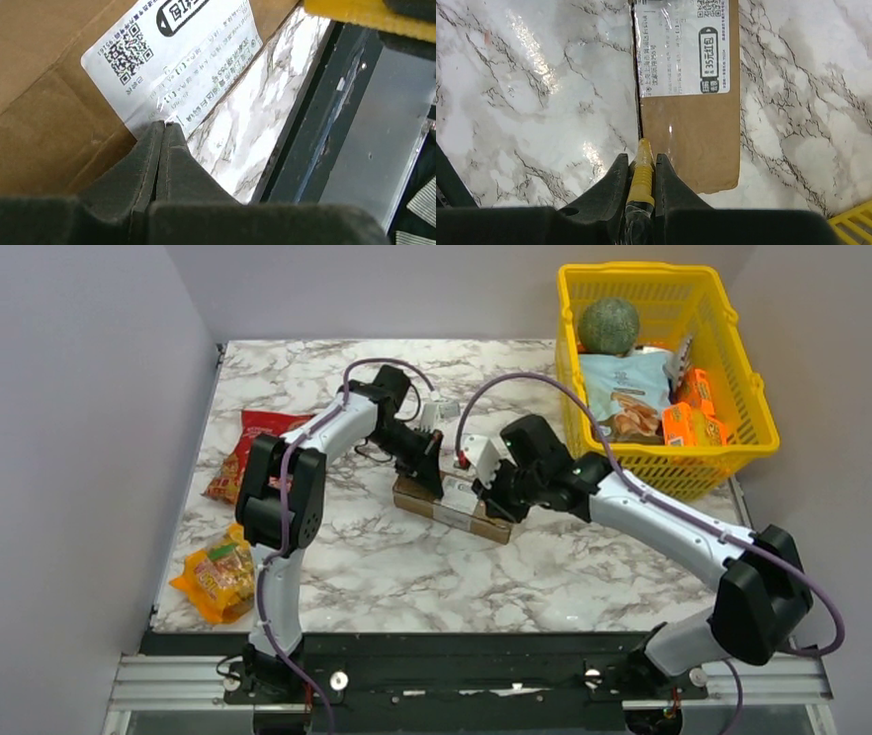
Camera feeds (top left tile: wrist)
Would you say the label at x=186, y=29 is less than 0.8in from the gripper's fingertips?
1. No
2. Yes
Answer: 1
